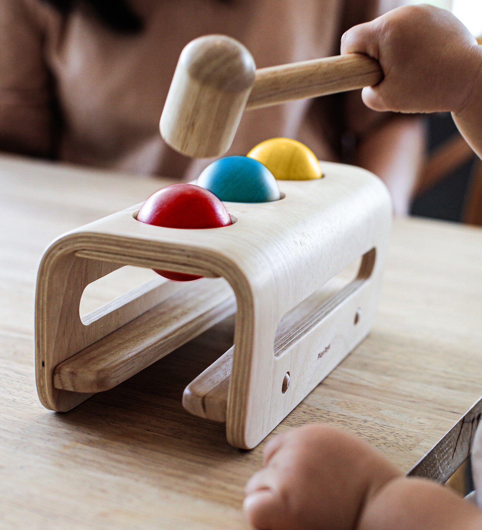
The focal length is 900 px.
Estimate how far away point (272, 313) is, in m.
0.480
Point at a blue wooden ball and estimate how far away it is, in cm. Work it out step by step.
Location: (240, 180)
Edge pixels: (201, 173), (279, 189)
Size in pixels = √((279 − 201)² + (189 − 173)²) = 80 px
Actual size ≈ 4.9 cm
Distance = focal length × actual size ÷ size in pixels = 900 × 4.9 ÷ 80 = 55.1 cm
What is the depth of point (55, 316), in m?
0.501
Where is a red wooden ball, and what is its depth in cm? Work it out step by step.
Location: (184, 214)
Edge pixels: (154, 269), (209, 191)
Size in pixels = √((209 − 154)² + (269 − 191)²) = 95 px
Actual size ≈ 5.3 cm
Distance = focal length × actual size ÷ size in pixels = 900 × 5.3 ÷ 95 = 50.2 cm
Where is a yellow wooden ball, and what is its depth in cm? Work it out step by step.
Location: (287, 159)
Edge pixels: (253, 147), (321, 171)
Size in pixels = √((321 − 253)² + (171 − 147)²) = 72 px
Actual size ≈ 5.0 cm
Distance = focal length × actual size ÷ size in pixels = 900 × 5.0 ÷ 72 = 62.5 cm
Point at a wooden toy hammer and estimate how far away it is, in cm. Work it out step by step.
Location: (243, 87)
Edge pixels: (163, 110), (375, 60)
Size in pixels = √((375 − 163)² + (110 − 60)²) = 218 px
Actual size ≈ 11.1 cm
Distance = focal length × actual size ÷ size in pixels = 900 × 11.1 ÷ 218 = 45.8 cm
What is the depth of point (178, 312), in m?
0.594
